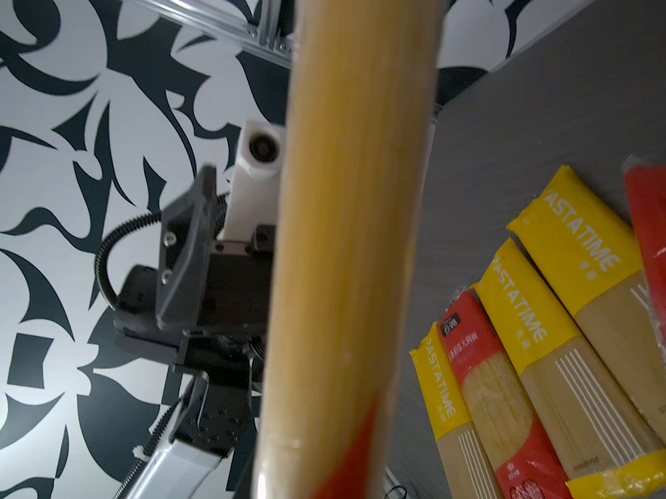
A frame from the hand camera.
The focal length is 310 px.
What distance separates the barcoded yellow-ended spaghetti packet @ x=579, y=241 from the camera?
13.2 in
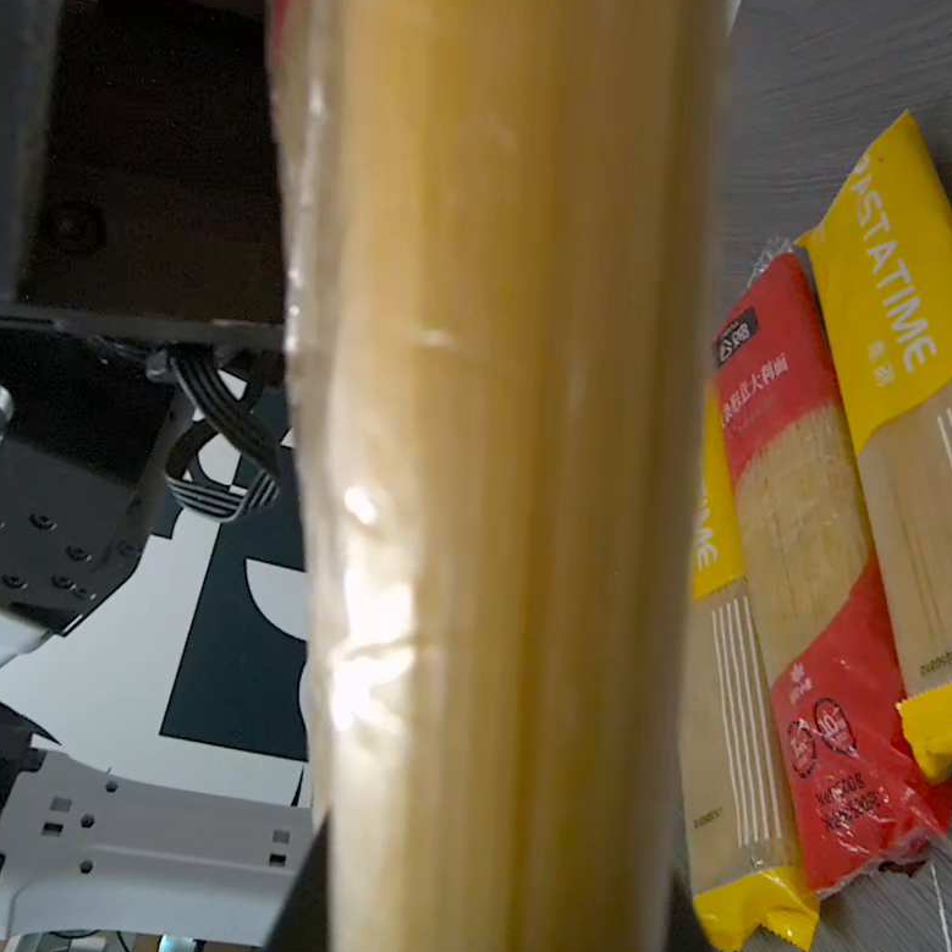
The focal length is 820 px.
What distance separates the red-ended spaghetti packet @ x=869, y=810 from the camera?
12.6 in
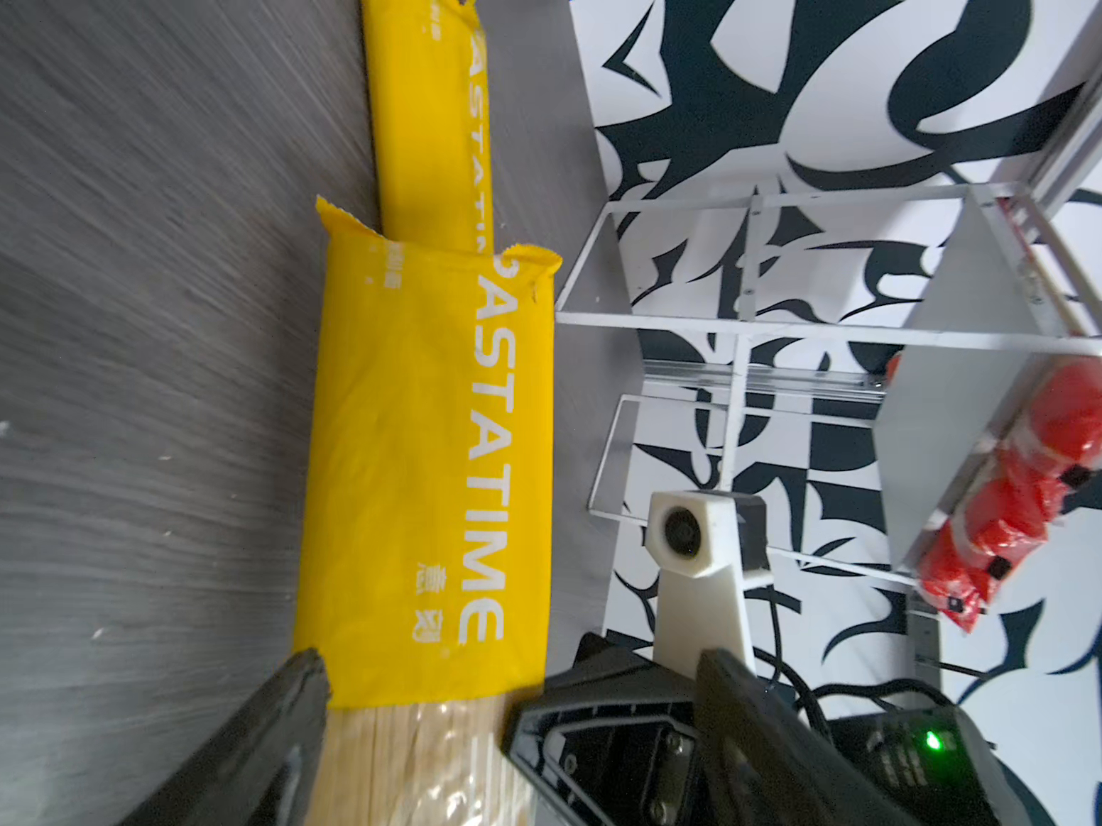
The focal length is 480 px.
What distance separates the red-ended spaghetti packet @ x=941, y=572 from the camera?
16.3 in
